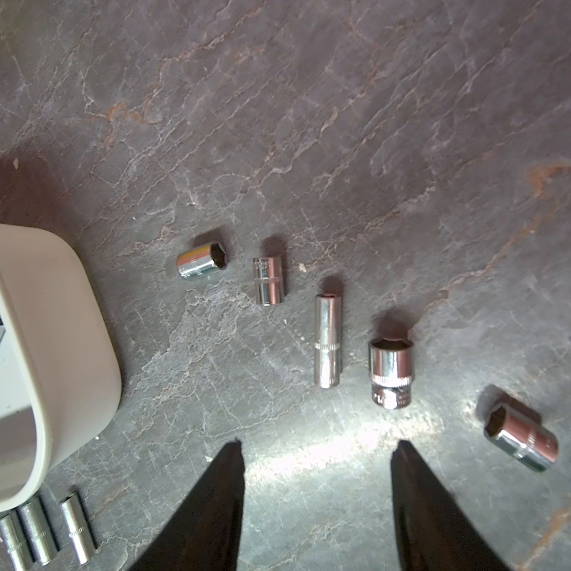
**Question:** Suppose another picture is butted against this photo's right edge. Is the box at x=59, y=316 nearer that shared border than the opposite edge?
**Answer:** no

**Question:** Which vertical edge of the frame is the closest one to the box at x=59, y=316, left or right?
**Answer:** left

